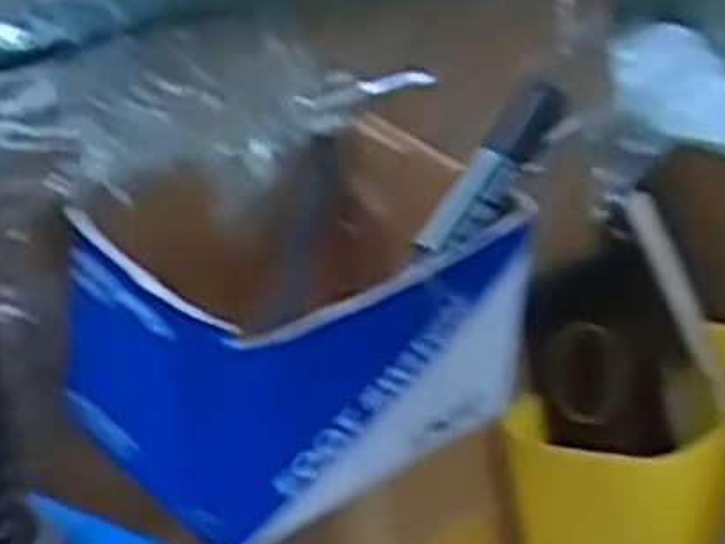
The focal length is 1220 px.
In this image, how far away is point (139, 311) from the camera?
0.317m

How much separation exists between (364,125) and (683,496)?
0.199 m

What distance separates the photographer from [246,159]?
390mm

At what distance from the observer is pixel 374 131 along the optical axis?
408 millimetres

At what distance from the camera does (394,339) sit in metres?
0.335

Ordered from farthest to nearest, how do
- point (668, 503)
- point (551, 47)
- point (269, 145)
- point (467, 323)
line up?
point (551, 47), point (668, 503), point (269, 145), point (467, 323)

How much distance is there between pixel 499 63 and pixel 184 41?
7.86 inches

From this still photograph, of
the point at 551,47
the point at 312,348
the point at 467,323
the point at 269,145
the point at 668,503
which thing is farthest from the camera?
the point at 551,47

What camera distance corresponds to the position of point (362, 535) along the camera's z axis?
46.2 cm

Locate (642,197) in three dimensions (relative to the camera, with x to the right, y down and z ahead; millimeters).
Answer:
(133, -35, 594)

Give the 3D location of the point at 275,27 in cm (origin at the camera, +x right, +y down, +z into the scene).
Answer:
(-2.9, -8.0, 40.4)

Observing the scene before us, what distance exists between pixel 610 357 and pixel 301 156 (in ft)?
0.708

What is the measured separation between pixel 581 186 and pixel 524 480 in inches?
5.86

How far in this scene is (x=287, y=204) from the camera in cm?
39.9

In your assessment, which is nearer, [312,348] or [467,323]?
[312,348]

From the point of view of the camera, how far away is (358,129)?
0.408 m

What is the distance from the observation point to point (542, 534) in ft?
1.695

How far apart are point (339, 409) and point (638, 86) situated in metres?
0.770

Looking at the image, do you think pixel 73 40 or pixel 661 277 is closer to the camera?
pixel 73 40

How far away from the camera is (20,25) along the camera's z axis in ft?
1.118

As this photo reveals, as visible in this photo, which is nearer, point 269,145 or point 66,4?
point 66,4

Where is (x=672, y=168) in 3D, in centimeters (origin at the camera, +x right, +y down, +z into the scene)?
(15.0, -5.0, 60.9)

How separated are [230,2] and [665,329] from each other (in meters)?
0.292
